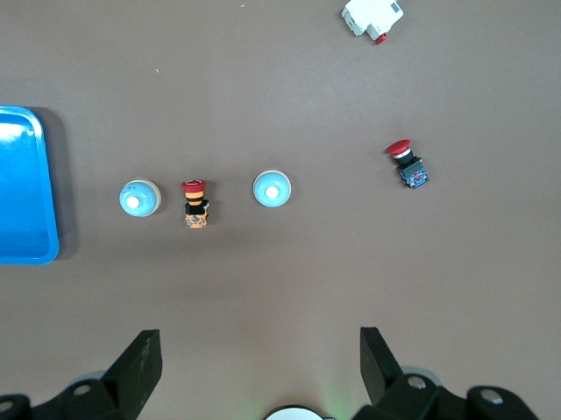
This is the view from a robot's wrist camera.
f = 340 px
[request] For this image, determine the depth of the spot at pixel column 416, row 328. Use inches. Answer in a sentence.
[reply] The estimated depth of the spot at pixel column 416, row 328 from the camera is 26.0 inches.
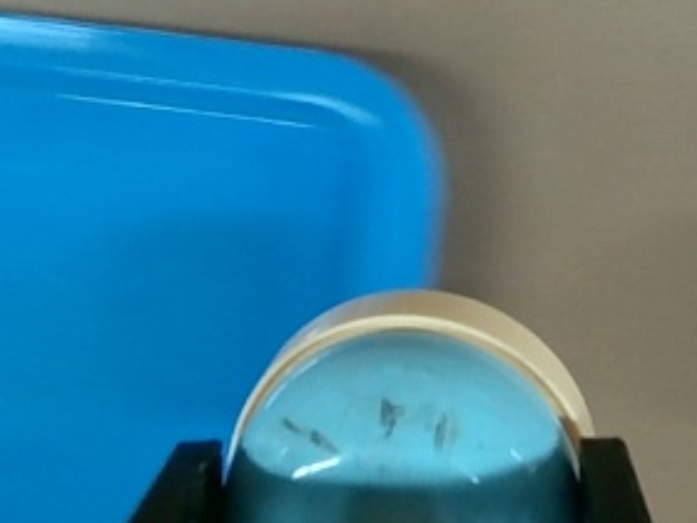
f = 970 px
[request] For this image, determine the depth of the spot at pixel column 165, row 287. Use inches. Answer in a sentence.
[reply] The estimated depth of the spot at pixel column 165, row 287 from the camera is 12.3 inches.
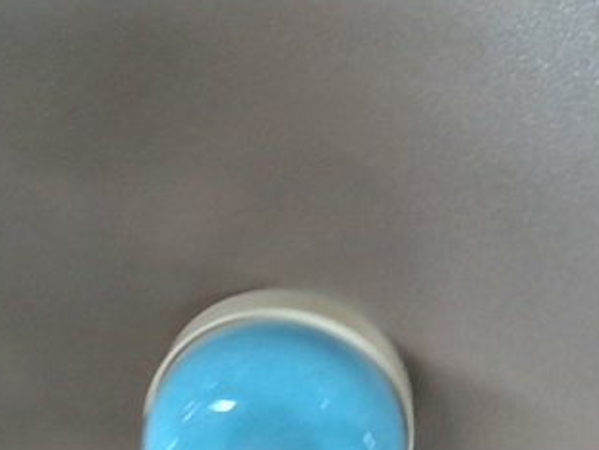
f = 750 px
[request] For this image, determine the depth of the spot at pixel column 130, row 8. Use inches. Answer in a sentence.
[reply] The estimated depth of the spot at pixel column 130, row 8 from the camera is 6.3 inches.
